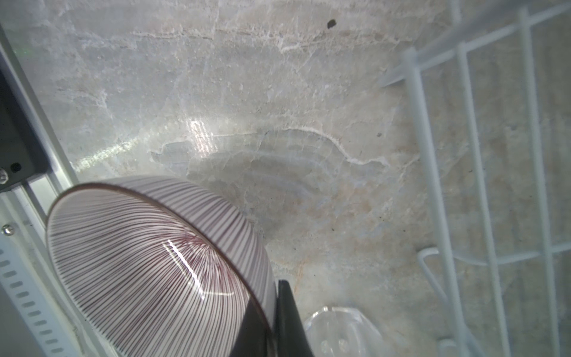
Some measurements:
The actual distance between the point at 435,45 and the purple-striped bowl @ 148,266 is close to 20.6 centimeters.
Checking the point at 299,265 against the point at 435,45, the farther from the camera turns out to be the point at 299,265.
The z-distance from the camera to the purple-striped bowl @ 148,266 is 11.9 centimeters.
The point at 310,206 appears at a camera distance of 14.4 centimeters.
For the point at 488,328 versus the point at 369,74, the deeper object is the point at 488,328.
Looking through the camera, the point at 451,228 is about 13.5 centimeters away.
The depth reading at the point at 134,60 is 13.7 centimeters.
